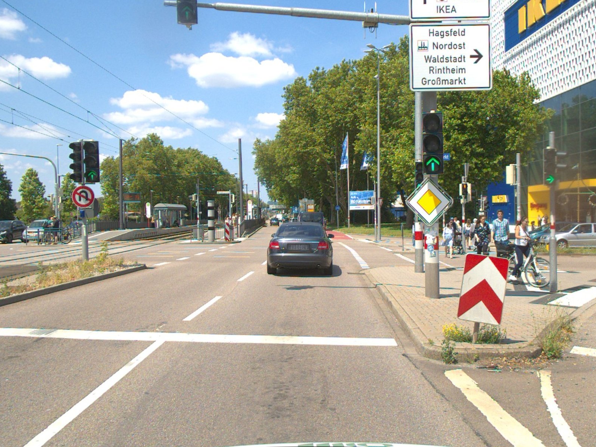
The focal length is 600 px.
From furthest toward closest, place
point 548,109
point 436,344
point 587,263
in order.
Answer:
point 548,109 → point 587,263 → point 436,344

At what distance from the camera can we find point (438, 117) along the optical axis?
5054 cm

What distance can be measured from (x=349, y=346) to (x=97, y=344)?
3097 millimetres

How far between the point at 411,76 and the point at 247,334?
583 cm

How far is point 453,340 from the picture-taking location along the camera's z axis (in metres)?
7.19

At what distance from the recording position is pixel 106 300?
36.8 feet

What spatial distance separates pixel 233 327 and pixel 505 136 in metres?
46.2

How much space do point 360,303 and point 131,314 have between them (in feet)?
13.6

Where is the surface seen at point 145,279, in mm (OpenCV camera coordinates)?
(-3808, 1334, 15128)

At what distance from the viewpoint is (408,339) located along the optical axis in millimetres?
7779

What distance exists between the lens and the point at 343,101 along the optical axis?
7147cm

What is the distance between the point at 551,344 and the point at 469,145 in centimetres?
4655

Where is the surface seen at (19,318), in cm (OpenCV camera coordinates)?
(-422, 138, 925)

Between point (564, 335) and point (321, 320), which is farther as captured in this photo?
point (321, 320)

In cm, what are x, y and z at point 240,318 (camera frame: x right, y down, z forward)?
(-90, 141, 940)

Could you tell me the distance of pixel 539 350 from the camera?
22.1 feet

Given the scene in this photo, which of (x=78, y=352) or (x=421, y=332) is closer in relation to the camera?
(x=78, y=352)

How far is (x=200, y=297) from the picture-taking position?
11.9 meters

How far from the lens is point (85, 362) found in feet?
21.5

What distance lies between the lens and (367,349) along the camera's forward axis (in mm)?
7349

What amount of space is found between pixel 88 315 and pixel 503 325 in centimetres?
627

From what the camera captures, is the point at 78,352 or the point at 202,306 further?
the point at 202,306

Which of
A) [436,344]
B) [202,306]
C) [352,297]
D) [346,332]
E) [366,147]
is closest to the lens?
[436,344]
